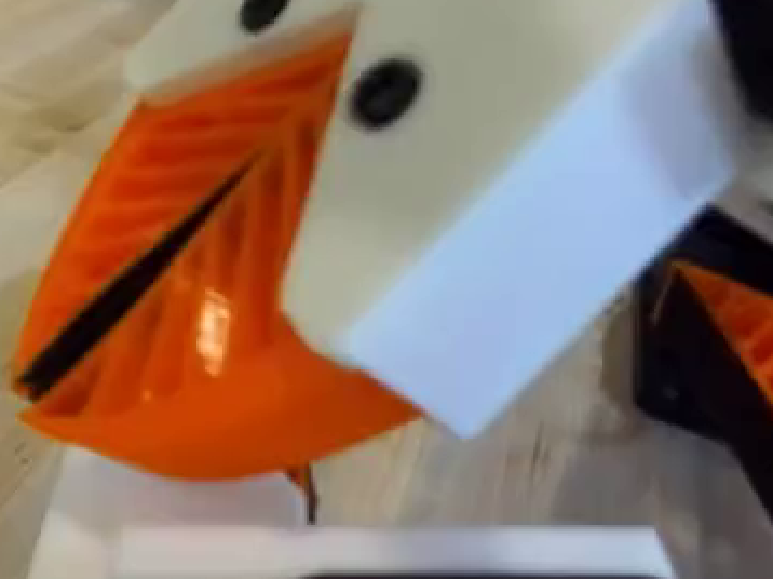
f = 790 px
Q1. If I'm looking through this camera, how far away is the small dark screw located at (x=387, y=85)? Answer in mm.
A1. 113 mm

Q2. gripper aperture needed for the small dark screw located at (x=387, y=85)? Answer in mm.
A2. 11 mm

